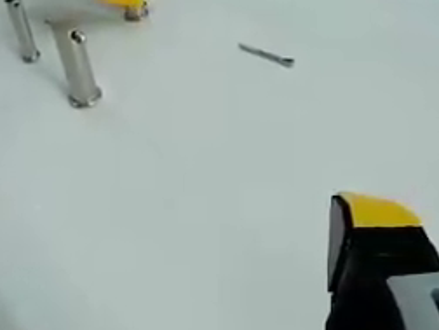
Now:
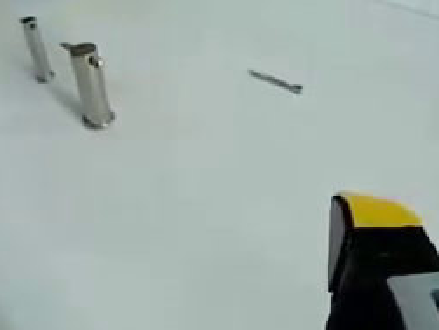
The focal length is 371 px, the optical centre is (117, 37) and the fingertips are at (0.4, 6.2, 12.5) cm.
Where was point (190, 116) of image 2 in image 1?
[180, 93]
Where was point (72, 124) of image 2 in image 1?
[60, 104]
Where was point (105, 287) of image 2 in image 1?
[96, 272]
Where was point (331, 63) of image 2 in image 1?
[324, 38]
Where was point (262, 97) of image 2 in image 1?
[254, 75]
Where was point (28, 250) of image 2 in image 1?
[19, 236]
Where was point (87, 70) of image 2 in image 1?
[71, 47]
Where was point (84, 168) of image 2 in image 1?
[74, 152]
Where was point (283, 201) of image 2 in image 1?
[275, 183]
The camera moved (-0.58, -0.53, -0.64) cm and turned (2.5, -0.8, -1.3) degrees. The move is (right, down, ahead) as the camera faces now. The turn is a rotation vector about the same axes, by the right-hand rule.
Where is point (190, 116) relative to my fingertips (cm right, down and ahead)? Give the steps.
Same point in image 1: (180, 93)
Lens distortion: small
Without the rotation = (180, 93) rotated by (-2.5, 0.8, 1.3) degrees = (184, 111)
Shift in x = 184 − 190 = -6 px, too small to triangulate
Estimated depth ≈ 27.2 cm
Right of the camera ≈ 5.5 cm
Down from the camera ≈ 5.9 cm
From the fingertips = (right, down, depth) − fingertips = (5.5, 5.9, 27.2) − (0.4, 6.2, 12.5) = (5.1, -0.3, 14.7) cm
Between the fingers? no
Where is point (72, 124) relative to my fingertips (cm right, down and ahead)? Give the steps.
Same point in image 1: (60, 104)
Lens distortion: small
Without the rotation = (60, 104) rotated by (-2.5, 0.8, 1.3) degrees = (63, 119)
Shift in x = 63 − 72 = -9 px, too small to triangulate
Estimated depth ≈ 28.5 cm
Right of the camera ≈ -3.6 cm
Down from the camera ≈ 6.9 cm
From the fingertips = (right, down, depth) − fingertips = (-3.6, 6.9, 28.5) − (0.4, 6.2, 12.5) = (-4.0, 0.7, 16.0) cm
Between the fingers? no
